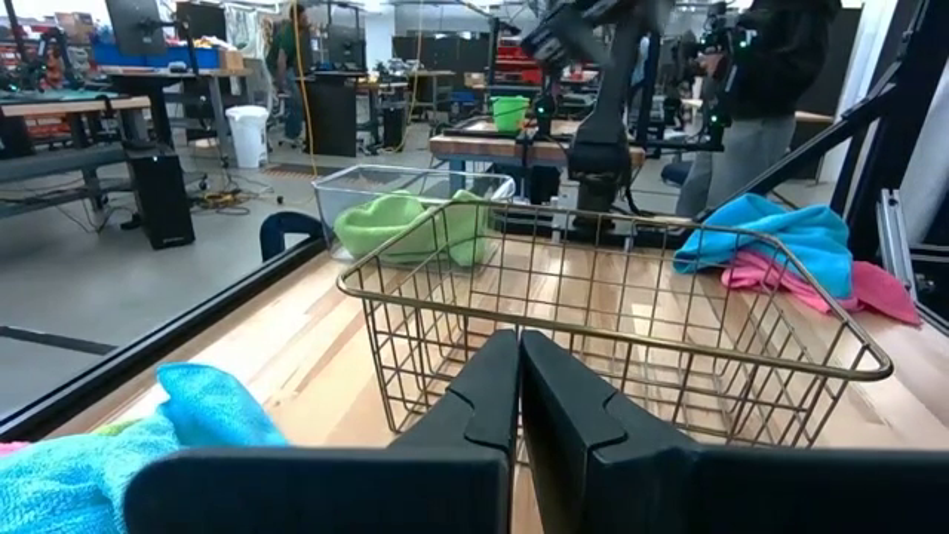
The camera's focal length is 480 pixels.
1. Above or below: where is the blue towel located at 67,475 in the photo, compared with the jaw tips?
below
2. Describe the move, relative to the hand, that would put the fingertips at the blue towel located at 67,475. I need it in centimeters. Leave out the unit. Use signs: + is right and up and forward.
(-22.6, -13.1, 10.1)
